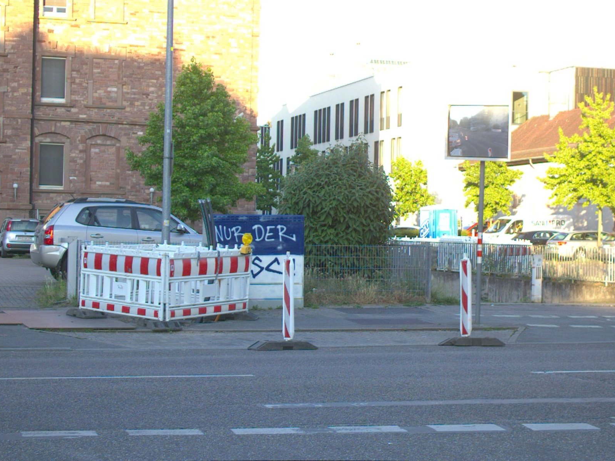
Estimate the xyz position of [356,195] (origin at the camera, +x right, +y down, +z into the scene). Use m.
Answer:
(0.94, -0.66, 25.21)

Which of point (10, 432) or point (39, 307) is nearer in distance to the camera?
point (10, 432)

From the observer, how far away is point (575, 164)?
73789 millimetres

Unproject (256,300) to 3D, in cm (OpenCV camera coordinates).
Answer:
(-80, 109, 2063)

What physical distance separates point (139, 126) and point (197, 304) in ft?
133

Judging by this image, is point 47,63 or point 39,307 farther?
point 47,63

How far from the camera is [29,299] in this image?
2296cm

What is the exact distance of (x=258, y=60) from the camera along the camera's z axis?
60.6 m

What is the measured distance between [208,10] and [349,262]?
119 feet

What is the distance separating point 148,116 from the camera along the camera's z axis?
5929 cm

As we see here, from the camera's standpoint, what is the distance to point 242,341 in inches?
709

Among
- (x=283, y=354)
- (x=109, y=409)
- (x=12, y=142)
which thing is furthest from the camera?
(x=12, y=142)

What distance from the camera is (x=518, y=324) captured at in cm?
2092

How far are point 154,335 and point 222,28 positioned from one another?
1706 inches

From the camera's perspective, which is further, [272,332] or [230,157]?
[230,157]

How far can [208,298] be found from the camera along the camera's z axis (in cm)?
2152

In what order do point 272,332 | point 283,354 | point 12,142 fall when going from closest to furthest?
point 283,354, point 272,332, point 12,142

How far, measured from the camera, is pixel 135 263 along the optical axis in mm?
19587

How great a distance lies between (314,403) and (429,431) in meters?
1.68

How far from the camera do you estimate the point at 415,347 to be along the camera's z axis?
17393 millimetres

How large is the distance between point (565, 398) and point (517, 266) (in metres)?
25.0

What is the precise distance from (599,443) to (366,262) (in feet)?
55.6

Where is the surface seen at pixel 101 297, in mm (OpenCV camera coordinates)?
(-3168, 1034, 20239)
